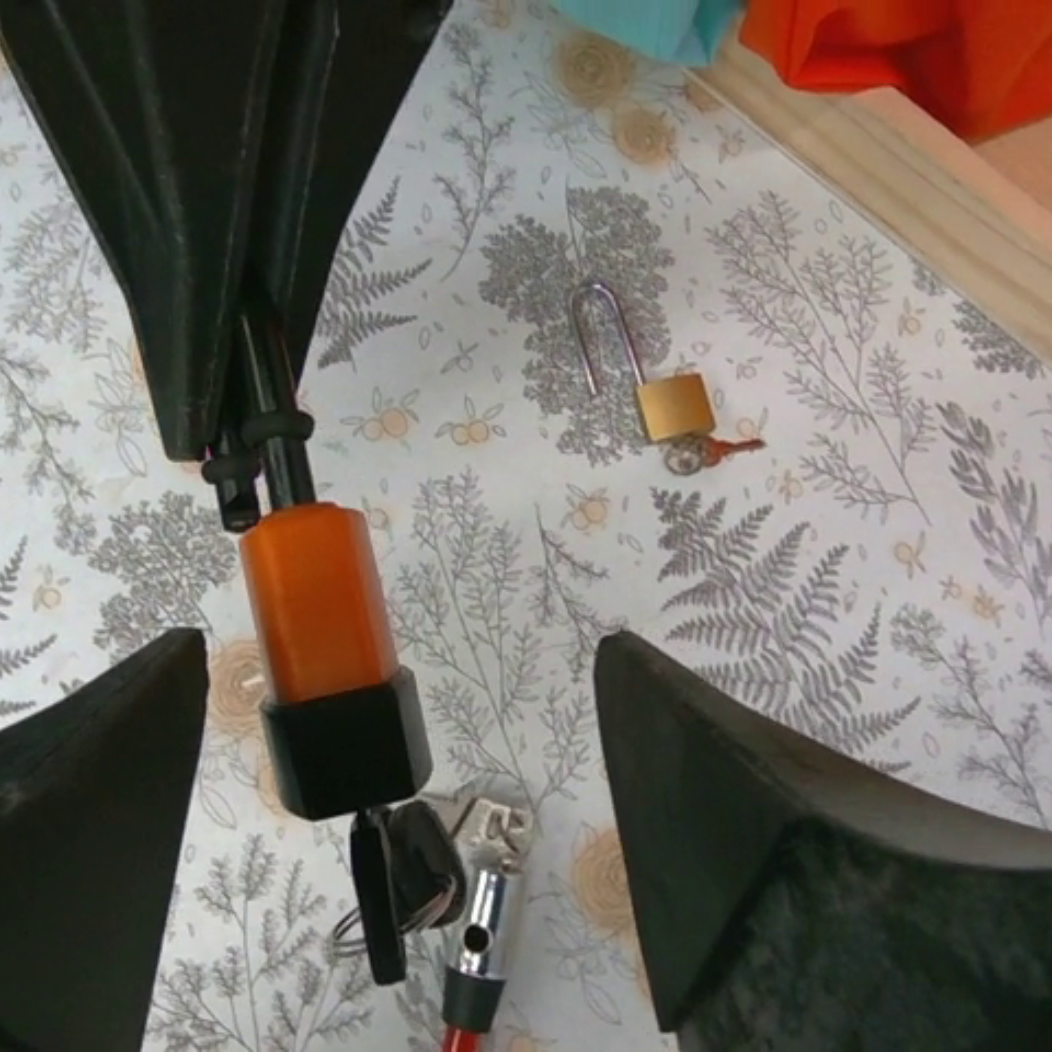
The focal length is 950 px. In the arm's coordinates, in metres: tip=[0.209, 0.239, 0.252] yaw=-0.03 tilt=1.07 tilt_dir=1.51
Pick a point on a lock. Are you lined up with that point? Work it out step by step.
Lock: pixel (678, 406)
Where the gripper would land if lowered straight down: (400, 653)
Gap right in the picture ~ 0.128 m
Gap up in the picture ~ 0.123 m
Picture right, in the arm's axes = (cos(yaw), sin(yaw)) = (cos(-0.03), sin(-0.03)) = (1.000, -0.030)
Picture up, in the arm's axes = (-sin(yaw), cos(yaw)) = (0.030, 1.000)
Move = gap right * picture right + gap up * picture up = 0.128 * (1.000, -0.030) + 0.123 * (0.030, 1.000) = (0.132, 0.119) m
New position = tip + move = (0.209, 0.239) + (0.132, 0.119) = (0.341, 0.358) m
Length of the move = sqrt(0.132**2 + 0.119**2) = 0.178 m
Lined up (within 0.02 m)? 0.178 >= 0.02, so no
